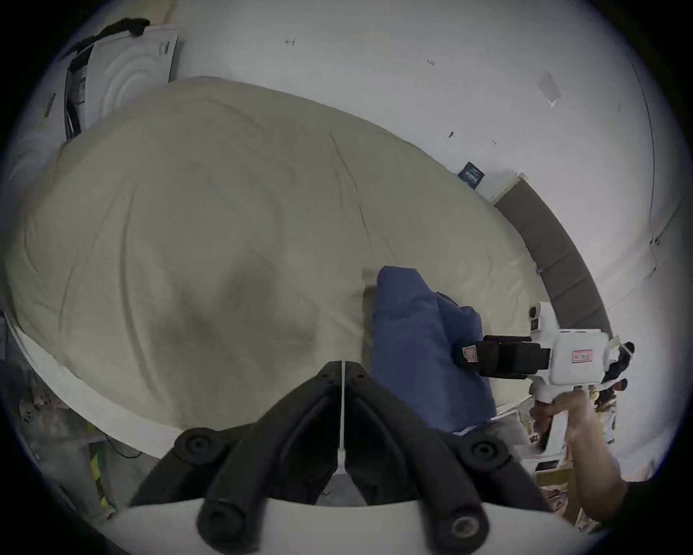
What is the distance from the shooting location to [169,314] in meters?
0.14

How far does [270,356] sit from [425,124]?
1232 millimetres

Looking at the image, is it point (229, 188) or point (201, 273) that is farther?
point (229, 188)

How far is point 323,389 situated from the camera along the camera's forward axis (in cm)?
8.1

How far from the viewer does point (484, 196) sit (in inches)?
47.15

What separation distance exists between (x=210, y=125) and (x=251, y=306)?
1.364 feet

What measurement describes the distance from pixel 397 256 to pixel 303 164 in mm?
231

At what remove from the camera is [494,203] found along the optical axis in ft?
3.76

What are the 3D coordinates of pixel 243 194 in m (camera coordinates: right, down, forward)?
(-0.137, -0.110, 0.234)

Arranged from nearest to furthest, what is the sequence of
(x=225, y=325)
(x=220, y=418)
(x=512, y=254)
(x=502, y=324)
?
(x=220, y=418) → (x=225, y=325) → (x=502, y=324) → (x=512, y=254)

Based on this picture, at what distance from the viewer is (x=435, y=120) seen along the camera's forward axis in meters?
0.82

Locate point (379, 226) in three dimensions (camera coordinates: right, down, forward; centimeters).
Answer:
(5.3, -8.4, 32.3)

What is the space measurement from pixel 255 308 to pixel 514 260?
925mm

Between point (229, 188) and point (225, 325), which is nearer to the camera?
point (225, 325)

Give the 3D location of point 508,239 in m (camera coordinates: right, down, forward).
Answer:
(0.792, -0.193, 0.789)

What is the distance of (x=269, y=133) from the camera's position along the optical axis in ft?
1.13

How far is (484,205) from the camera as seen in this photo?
91.4 cm

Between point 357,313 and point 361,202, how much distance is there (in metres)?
0.20

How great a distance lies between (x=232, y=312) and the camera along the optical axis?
166 mm

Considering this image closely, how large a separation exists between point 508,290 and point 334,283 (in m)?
0.55

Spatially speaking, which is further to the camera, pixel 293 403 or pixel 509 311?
pixel 509 311

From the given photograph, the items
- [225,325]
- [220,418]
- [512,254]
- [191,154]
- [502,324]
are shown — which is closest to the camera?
[220,418]

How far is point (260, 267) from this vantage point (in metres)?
0.20
